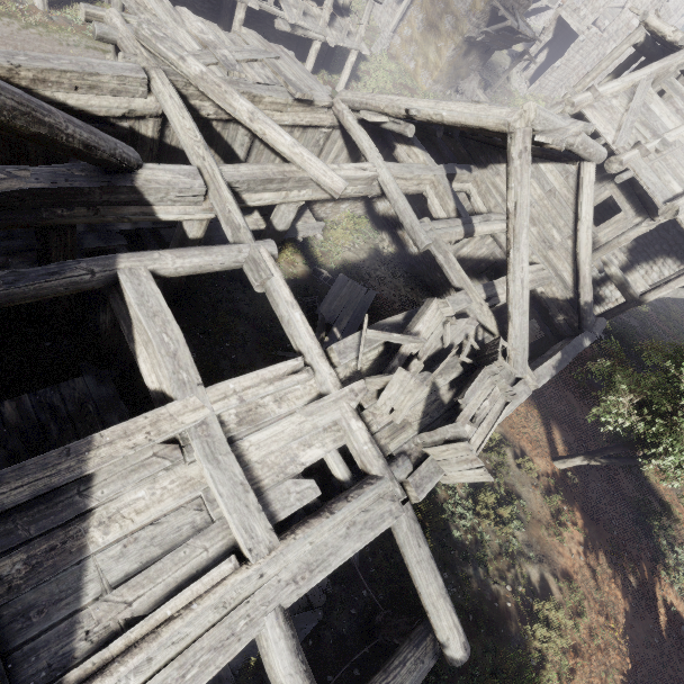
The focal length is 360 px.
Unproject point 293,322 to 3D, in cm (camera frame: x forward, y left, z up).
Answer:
(601, 81, 33)

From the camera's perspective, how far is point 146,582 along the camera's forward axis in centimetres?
391

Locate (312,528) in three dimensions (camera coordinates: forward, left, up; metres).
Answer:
(4.75, 0.38, -2.43)

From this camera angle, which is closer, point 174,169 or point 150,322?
point 150,322

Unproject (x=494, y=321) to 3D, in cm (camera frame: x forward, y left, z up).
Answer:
(868, -371, 51)

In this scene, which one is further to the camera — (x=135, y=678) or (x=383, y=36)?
(x=383, y=36)

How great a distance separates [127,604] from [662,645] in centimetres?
1260

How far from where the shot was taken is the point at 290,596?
4.35 m

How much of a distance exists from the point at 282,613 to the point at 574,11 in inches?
2073

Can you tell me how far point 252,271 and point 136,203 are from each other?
2.18 m

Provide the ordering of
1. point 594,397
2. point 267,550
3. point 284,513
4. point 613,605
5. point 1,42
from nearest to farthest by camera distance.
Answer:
point 267,550, point 284,513, point 613,605, point 1,42, point 594,397

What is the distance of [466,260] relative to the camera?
1358cm

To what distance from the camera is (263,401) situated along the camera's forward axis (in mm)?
5337

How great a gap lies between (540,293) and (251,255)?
9.72 meters

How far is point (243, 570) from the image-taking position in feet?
13.9

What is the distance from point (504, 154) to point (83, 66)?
36.4 ft

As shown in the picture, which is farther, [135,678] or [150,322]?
[150,322]

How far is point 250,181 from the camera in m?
7.02

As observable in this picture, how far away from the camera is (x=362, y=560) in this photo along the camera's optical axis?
788 centimetres

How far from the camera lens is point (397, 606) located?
7298 millimetres

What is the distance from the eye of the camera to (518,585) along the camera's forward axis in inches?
330

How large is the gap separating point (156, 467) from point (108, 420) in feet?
10.8

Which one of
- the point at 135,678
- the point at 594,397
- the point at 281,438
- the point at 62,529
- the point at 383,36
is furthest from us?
the point at 383,36
